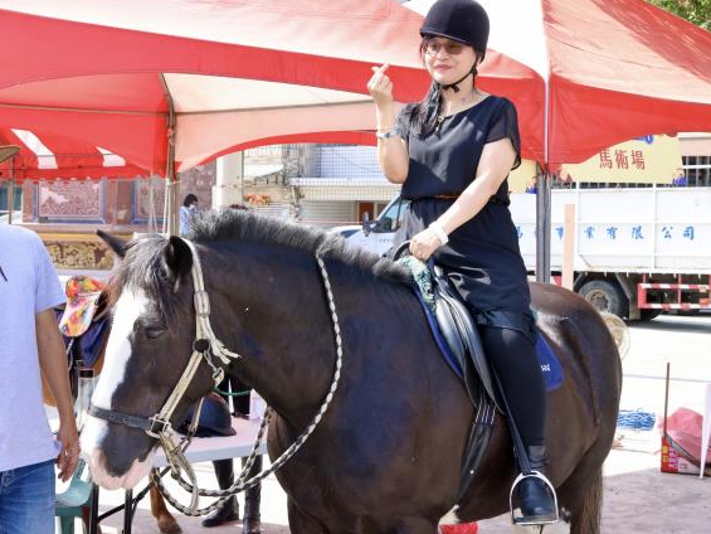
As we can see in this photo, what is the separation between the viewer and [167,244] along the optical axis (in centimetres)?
233

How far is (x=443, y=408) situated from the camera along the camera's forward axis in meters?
2.76

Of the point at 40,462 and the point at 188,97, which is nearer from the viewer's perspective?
the point at 40,462

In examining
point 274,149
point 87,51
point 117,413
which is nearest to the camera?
point 117,413

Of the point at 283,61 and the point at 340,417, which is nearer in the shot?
the point at 340,417

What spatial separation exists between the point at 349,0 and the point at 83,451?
3686 millimetres

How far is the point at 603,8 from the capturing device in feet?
21.0

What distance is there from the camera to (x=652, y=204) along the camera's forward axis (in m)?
15.9

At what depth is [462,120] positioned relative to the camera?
2.96 m

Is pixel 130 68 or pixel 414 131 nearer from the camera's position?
pixel 414 131

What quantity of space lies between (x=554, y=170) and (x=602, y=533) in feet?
7.16

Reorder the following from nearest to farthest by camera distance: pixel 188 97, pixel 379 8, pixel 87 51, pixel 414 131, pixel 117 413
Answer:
1. pixel 117 413
2. pixel 414 131
3. pixel 87 51
4. pixel 379 8
5. pixel 188 97

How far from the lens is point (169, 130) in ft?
22.8

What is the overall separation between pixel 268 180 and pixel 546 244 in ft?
74.8

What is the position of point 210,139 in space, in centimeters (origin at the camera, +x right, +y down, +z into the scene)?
(-109, -96, 700)

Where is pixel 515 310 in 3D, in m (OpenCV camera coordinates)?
(0.51, 0.14, 2.96)

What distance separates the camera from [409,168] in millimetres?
3052

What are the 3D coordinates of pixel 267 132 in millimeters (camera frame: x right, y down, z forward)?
(-689, -1048, 7271)

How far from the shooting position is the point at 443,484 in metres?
2.75

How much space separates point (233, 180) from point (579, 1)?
4.72 metres

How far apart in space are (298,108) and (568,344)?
3.67 metres

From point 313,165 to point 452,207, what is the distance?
25194 millimetres

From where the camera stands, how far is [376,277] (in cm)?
285
